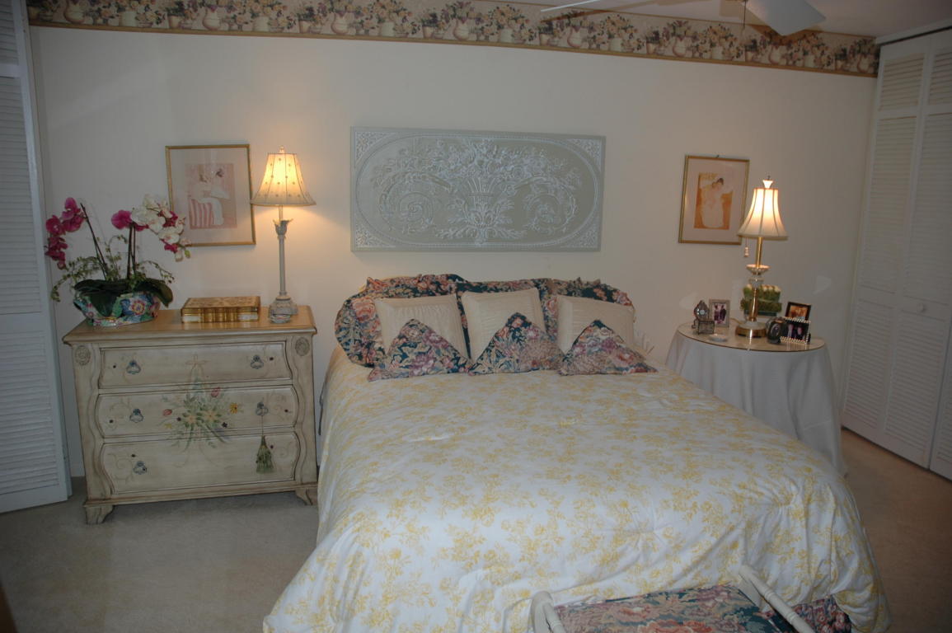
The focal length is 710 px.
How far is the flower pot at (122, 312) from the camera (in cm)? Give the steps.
Opposite edges: (74, 305), (161, 305)
Physical size ≈ 41.1 cm
Size in pixels = 161 - 74 = 87 px
Depth = focal length × physical size / size in pixels = 710 × 41.1 / 87 = 335.4 cm
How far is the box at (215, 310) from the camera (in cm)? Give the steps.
Opposite edges: (180, 310), (260, 308)
Physical size ≈ 37.9 cm
Size in pixels = √((260 - 180)² + (310 - 308)²) = 80 px
Depth = focal length × physical size / size in pixels = 710 × 37.9 / 80 = 336.4 cm
